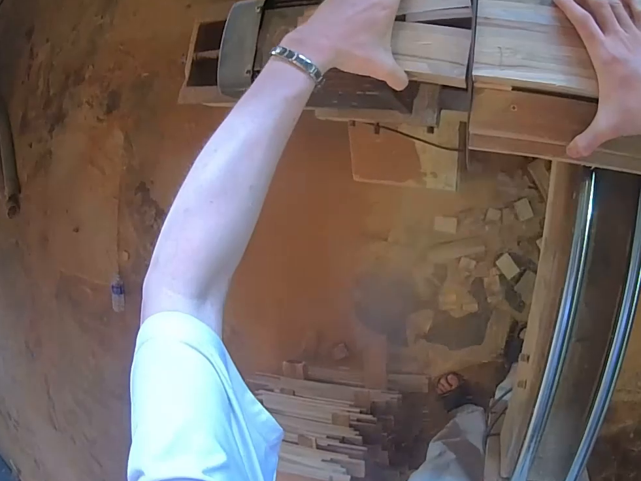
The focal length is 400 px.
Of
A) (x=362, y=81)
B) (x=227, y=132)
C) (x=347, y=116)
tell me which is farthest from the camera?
(x=347, y=116)

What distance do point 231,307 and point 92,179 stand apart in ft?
3.457

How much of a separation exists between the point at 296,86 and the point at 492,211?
938 millimetres

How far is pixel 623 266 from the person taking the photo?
18.51 inches

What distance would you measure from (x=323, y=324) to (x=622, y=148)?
1.124 metres

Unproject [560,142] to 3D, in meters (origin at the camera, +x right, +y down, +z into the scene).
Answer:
(0.233, -0.097, 0.336)

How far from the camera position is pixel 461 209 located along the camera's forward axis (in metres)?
1.108

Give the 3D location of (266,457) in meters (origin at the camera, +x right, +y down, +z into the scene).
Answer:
(-0.049, 0.170, 0.284)

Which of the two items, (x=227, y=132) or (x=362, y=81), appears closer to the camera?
(x=227, y=132)

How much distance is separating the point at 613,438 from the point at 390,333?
87.5 centimetres

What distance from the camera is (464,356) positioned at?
1.170m

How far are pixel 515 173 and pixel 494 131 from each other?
2.638ft

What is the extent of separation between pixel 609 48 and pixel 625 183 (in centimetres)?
29.5

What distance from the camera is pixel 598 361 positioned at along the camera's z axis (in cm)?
49.0

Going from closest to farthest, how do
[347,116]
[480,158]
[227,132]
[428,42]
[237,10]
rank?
[227,132]
[428,42]
[237,10]
[347,116]
[480,158]

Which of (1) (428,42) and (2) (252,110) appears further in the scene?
(1) (428,42)

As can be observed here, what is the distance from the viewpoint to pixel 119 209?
1.731 metres

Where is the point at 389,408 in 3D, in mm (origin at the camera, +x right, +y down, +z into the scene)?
(181, 481, 1065)

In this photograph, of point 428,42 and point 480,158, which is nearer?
point 428,42

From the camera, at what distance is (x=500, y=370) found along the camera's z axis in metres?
1.127

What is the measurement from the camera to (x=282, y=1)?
49.4 centimetres

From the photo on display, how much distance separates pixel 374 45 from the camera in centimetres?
33.6

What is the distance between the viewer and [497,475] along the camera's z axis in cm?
57.4
